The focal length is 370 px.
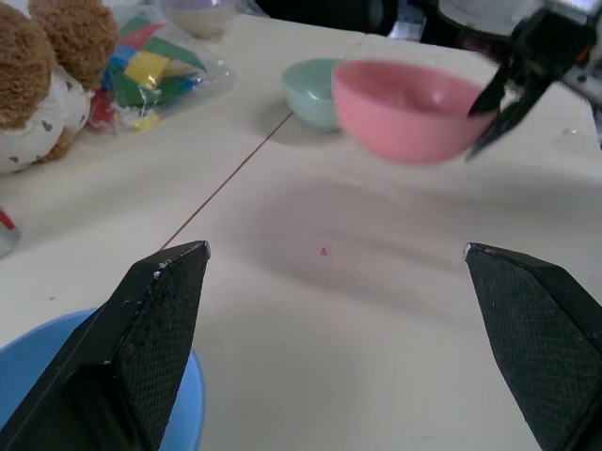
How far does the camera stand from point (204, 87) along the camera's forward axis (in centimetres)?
47.8

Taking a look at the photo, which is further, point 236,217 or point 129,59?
point 129,59

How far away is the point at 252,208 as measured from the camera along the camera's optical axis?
343 millimetres

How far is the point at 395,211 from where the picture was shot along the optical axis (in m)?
0.342

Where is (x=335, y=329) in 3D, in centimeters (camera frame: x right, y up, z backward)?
(2.4, -7.0, -25.7)

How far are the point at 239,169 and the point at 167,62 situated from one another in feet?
0.618

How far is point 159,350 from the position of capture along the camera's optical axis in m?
0.069

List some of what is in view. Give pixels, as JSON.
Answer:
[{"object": "pink bowl", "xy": [404, 107]}, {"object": "green bowl", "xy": [312, 89]}]

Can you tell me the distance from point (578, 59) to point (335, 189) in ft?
0.683

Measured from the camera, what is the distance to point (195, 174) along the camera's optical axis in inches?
14.77

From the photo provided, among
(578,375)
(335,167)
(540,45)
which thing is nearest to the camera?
(578,375)

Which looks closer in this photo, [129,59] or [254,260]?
[254,260]

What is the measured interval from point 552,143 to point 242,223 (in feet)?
1.259

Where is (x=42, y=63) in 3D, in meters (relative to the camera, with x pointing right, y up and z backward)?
(-0.201, 0.129, -0.286)

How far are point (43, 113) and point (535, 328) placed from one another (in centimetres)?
39.7

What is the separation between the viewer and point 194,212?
33.5 centimetres

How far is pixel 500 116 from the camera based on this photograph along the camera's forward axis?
0.928 ft

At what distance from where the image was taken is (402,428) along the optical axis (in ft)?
0.701
